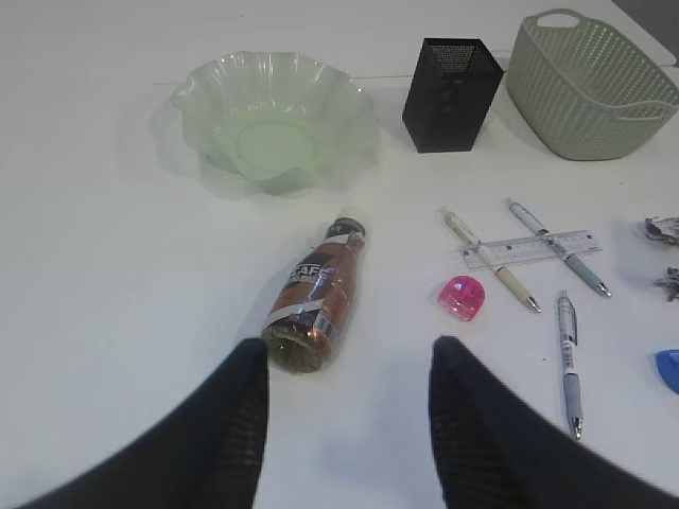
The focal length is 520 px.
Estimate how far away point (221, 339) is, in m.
0.433
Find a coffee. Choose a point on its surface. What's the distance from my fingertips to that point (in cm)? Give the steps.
Where the fingertips would meet: pixel (350, 374), depth ≈ 12.0 cm
Coffee: pixel (315, 294), depth ≈ 40.6 cm
Ahead = object depth - fingertip depth = 40.6 - 12.0 = 28.6 cm
Right of the fingertips ≈ -2.2 cm
Down from the fingertips ≈ 1.3 cm
Straight-line distance = sqrt(ahead^2 + right^2 + down^2) = sqrt(28.6^2 + (-2.2)^2 + 1.3^2) = 28.7 cm
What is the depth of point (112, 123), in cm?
58.3
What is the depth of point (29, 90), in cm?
59.7
